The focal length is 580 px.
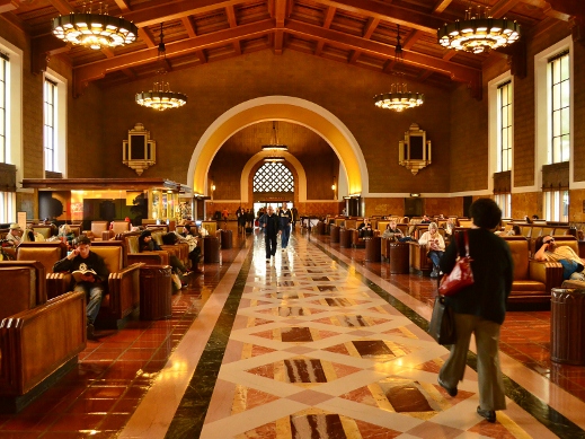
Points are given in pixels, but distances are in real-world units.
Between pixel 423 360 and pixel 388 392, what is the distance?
949mm

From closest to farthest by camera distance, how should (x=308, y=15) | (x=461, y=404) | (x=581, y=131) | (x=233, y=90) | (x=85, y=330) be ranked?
(x=461, y=404)
(x=85, y=330)
(x=581, y=131)
(x=308, y=15)
(x=233, y=90)

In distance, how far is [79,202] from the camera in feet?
56.2

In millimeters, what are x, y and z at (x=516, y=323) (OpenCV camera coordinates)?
(2491, 1152, 6416)

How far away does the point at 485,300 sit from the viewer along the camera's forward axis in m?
3.43

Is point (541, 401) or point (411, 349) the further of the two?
point (411, 349)

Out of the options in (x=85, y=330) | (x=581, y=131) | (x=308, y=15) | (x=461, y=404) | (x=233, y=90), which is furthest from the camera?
(x=233, y=90)

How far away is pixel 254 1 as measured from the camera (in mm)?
18939

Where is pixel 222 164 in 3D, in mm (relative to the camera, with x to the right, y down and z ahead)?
(-4459, -3524, 36879)

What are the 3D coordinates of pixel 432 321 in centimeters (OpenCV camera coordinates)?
(89, 64, 367)

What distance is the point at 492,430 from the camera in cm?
334

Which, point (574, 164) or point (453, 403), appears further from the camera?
point (574, 164)

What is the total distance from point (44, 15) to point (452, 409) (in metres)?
16.0

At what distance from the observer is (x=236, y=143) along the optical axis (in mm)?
36316

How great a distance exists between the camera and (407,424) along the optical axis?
342 cm

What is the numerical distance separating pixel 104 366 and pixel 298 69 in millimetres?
21116

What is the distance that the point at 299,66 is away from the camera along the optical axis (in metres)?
24.4

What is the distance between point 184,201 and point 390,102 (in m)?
9.46

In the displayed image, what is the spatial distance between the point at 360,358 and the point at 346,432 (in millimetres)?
1667

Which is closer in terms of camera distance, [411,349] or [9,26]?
[411,349]

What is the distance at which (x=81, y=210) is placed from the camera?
674 inches

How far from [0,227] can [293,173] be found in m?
25.4

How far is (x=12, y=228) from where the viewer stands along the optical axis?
9.79 m
